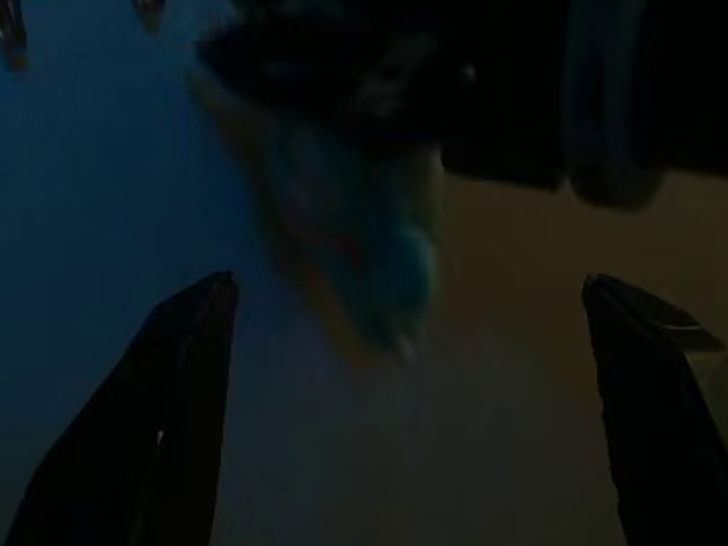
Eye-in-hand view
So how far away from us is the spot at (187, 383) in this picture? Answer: Around 8.5 cm.
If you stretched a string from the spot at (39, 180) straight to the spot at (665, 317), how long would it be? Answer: Around 17.1 cm.
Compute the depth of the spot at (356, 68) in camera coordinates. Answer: Around 18.0 cm.
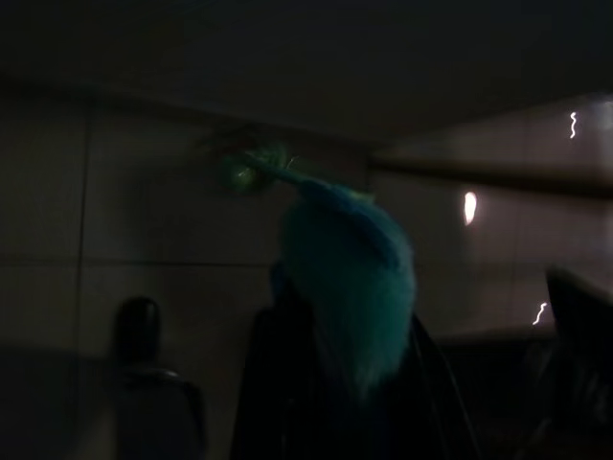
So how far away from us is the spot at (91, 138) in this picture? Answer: Around 64.1 cm.
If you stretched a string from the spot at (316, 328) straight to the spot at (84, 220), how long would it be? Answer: Around 68.2 cm.
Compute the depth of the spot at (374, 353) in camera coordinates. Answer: Around 6.7 cm.
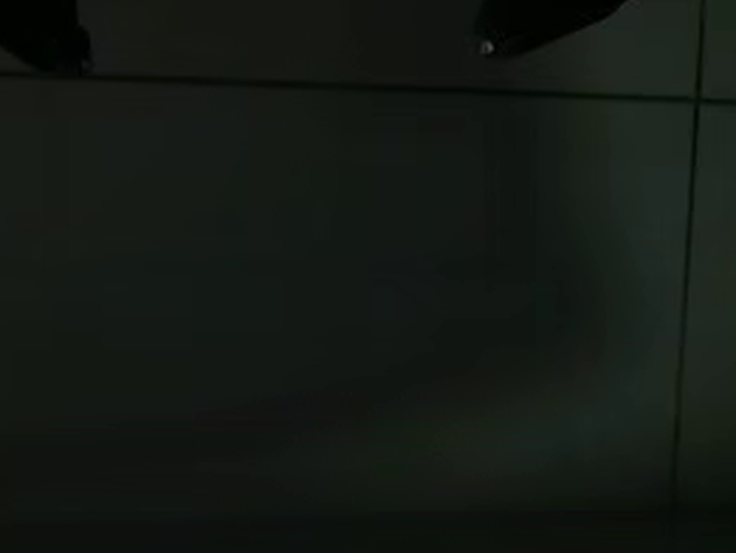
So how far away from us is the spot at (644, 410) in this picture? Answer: Around 76.8 cm.
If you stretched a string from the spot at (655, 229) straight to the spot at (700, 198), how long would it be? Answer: Around 3.9 cm.
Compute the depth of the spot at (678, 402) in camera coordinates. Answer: Around 77.7 cm.
